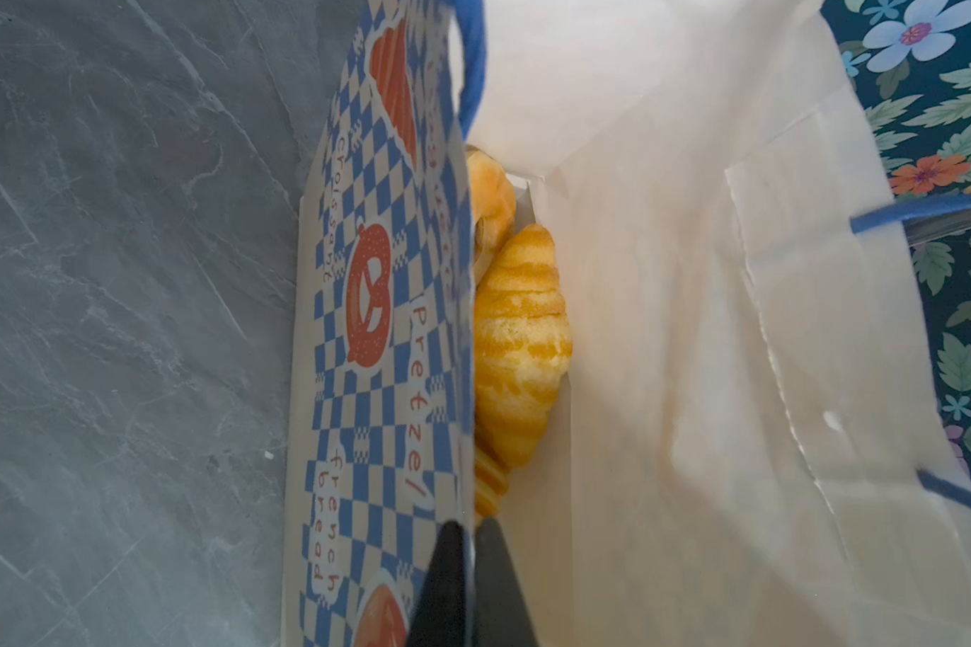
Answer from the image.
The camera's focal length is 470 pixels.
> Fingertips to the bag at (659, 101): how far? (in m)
0.205 m
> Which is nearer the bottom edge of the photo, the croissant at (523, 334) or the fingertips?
the fingertips
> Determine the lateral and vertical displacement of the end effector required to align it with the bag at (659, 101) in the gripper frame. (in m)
right 0.090 m, up 0.055 m
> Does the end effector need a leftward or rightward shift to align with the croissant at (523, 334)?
right
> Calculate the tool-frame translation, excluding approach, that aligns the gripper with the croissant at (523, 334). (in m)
right 0.029 m, down 0.067 m
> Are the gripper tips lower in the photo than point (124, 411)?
yes
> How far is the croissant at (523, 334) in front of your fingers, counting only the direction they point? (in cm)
17.3 cm
